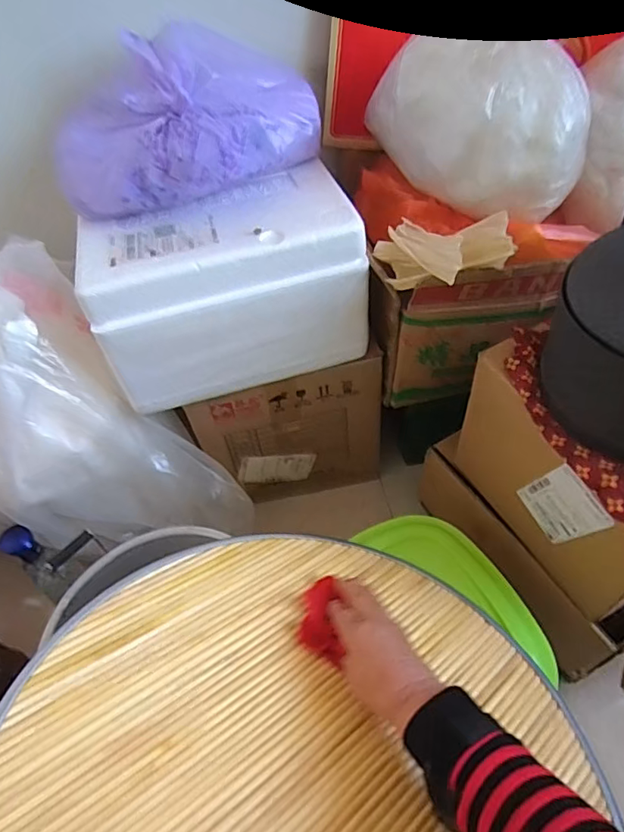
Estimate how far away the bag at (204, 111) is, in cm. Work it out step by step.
Edges: (57, 139), (321, 139)
Physical size ≈ 32.4 cm
Size in the image = 321 - 57 = 264 px
Focal length ≈ 530 px
Depth = focal length · physical size / size in the image = 530 · 32.4 / 264 = 65.0 cm
